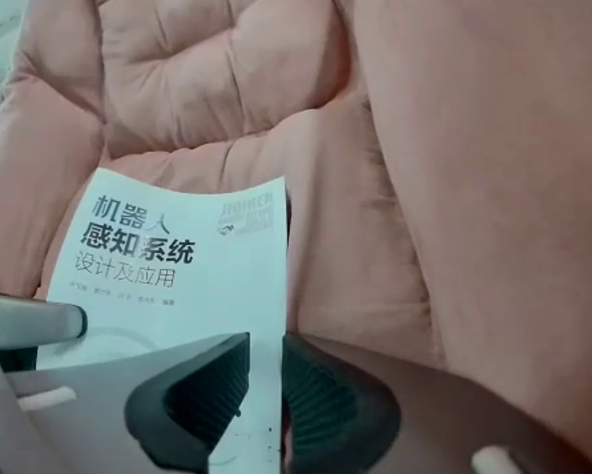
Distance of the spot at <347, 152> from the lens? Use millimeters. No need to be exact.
124
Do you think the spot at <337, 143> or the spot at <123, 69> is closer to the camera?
spot at <337, 143>
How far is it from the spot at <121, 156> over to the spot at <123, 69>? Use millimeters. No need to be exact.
125
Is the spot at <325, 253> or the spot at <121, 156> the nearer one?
spot at <325, 253>
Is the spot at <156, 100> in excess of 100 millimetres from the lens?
yep
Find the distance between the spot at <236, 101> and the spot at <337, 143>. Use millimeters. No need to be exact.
138
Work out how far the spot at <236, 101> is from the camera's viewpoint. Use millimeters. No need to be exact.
189
